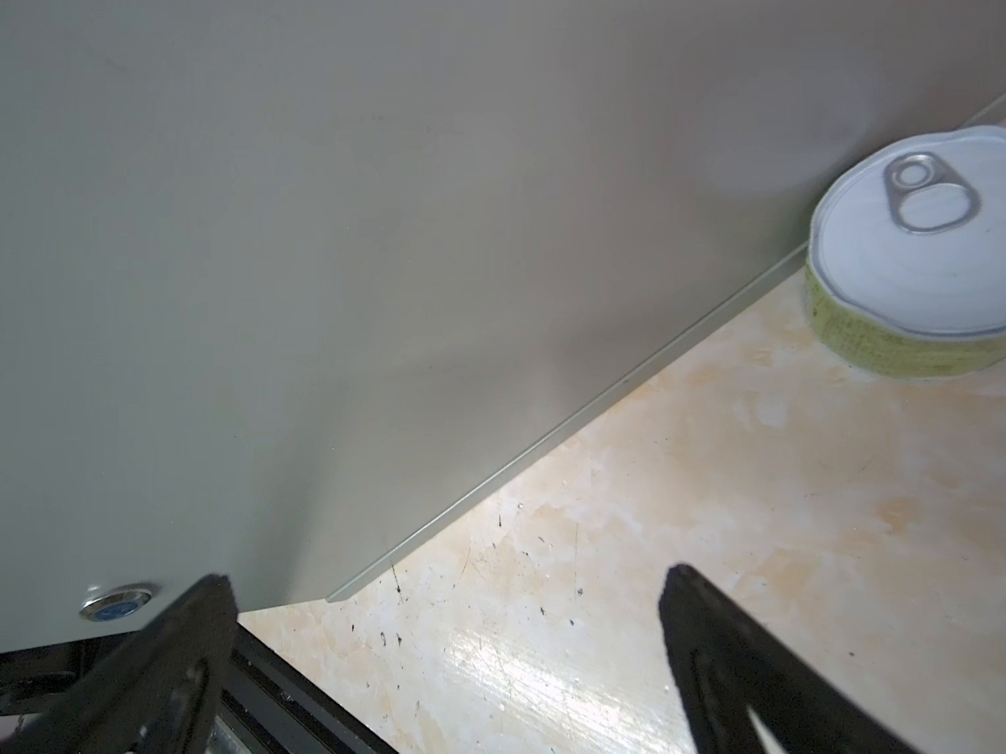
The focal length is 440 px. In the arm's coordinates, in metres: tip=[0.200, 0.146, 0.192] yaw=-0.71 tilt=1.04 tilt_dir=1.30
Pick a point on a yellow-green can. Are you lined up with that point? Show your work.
Yellow-green can: pixel (952, 252)
Going straight down, the gripper lands at: (649, 566)
Error right in the image ≈ 0.132 m
Error up in the image ≈ 0.094 m
Image right, in the arm's axes = (cos(yaw), sin(yaw)) = (cos(-0.71), sin(-0.71)) = (0.758, -0.652)
Image up, in the arm's axes = (-sin(yaw), cos(yaw)) = (0.652, 0.758)
Move = error right × image right + error up × image up = 0.132 × (0.758, -0.652) + 0.094 × (0.652, 0.758) = (0.161, -0.015) m
Goal = tip + move = (0.200, 0.146) + (0.161, -0.015) = (0.361, 0.131) m
Distance to move = √(0.161² + (-0.015)²) = 0.162 m
Lined up (within 0.02 m)? 0.162 ≥ 0.02, so no
